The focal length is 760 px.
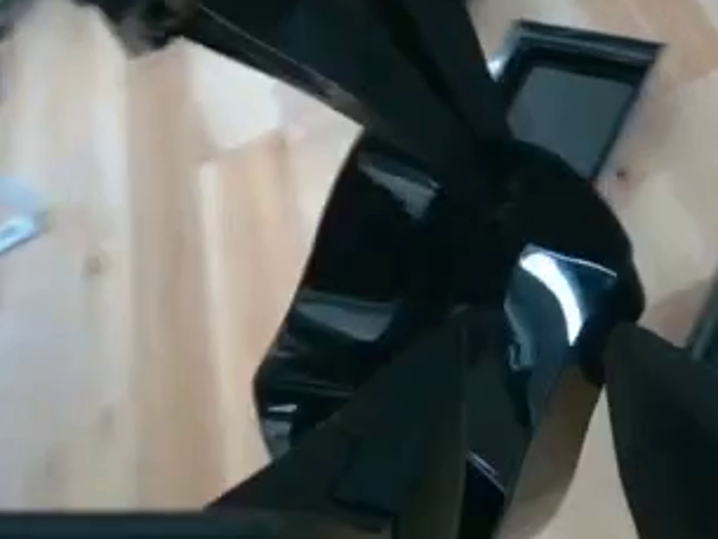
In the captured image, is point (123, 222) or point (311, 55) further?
point (123, 222)

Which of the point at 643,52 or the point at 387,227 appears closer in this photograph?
the point at 387,227

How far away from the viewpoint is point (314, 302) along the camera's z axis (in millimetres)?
152

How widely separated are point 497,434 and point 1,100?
0.417 metres

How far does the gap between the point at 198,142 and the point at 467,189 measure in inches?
9.70

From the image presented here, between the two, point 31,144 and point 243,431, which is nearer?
point 243,431

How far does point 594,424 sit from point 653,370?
0.148m

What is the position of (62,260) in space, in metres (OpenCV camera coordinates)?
(-0.133, -0.005, 0.369)

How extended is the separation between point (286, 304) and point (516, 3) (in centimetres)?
15.8

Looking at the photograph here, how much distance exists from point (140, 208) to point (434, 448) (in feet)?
1.009

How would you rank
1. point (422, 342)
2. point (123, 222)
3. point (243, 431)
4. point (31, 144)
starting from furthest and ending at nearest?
point (31, 144) > point (123, 222) > point (243, 431) > point (422, 342)

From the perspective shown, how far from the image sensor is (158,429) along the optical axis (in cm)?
30.0

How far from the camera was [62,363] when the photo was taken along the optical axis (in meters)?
0.338

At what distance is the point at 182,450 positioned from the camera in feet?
0.952

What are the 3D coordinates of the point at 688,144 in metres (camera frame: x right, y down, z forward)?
(0.114, -0.043, 0.249)

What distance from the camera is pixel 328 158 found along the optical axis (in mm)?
322

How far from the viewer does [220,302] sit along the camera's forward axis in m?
0.314

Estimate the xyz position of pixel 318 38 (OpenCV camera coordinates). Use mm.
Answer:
(-6, -39, 129)

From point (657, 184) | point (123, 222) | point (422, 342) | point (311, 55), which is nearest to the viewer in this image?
point (422, 342)

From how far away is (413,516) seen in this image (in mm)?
67

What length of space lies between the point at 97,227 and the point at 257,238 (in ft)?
0.299

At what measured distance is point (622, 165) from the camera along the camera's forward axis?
0.258 metres

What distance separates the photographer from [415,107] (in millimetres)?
136
